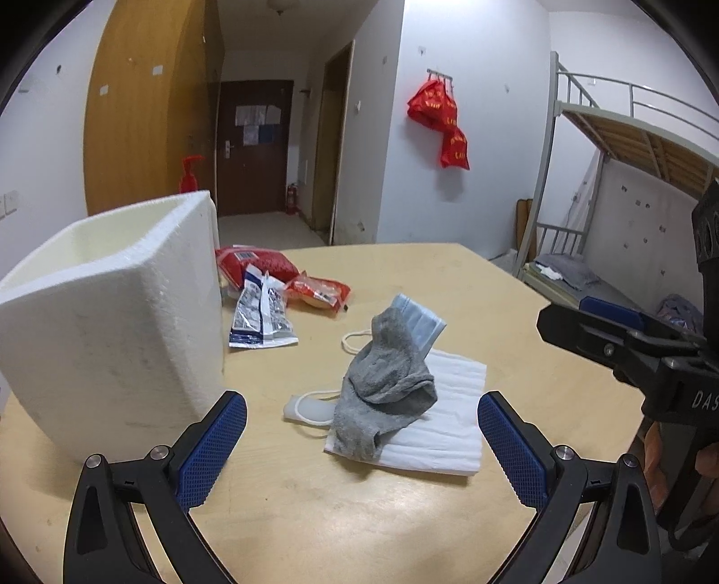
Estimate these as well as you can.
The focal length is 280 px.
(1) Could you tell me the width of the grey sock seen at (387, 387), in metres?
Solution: 0.073
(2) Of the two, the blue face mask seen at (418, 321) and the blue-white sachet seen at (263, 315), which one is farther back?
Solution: blue-white sachet
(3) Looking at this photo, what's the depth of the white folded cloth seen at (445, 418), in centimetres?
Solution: 21.7
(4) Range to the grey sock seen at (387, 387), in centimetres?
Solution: 21.0
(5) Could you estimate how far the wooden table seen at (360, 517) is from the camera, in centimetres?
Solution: 14.9
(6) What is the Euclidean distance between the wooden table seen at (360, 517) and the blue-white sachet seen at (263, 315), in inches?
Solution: 9.2
